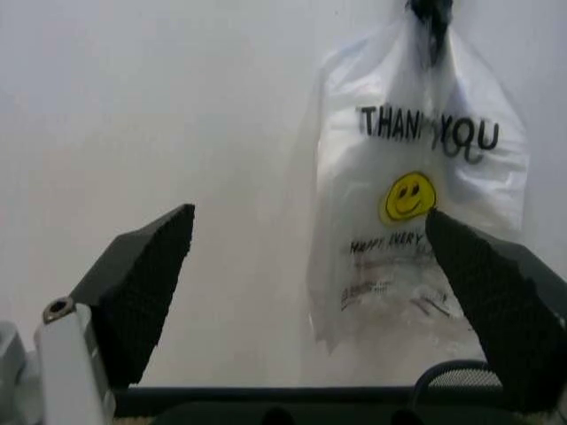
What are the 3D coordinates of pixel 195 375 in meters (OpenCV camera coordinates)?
(-0.159, 0.223, 0.531)

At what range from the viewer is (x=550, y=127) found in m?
0.473

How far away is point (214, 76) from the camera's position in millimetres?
409

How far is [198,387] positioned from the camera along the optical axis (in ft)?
1.762

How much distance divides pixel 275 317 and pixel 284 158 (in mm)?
214

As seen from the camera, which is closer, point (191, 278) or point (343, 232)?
point (343, 232)

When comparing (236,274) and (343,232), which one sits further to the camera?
(236,274)

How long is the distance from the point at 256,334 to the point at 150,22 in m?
0.402

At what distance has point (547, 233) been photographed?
52.1 cm

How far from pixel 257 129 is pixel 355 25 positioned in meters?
0.179

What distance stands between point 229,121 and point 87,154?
211 mm

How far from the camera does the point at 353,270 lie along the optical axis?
43.1 cm

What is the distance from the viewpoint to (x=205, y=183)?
1.461 ft

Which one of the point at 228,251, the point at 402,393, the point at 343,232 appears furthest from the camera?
the point at 402,393

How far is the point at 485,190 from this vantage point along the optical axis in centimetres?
38.6

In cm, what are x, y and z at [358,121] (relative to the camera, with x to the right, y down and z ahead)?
(9.9, -9.0, 37.2)

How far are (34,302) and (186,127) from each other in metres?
0.337

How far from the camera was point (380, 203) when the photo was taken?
41.2cm

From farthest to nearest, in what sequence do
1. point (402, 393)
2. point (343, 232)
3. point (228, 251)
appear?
point (402, 393), point (228, 251), point (343, 232)

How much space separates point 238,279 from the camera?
1.606 feet

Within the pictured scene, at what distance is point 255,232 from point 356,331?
24.0 centimetres

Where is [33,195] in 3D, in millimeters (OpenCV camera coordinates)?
(-370, -22, 425)
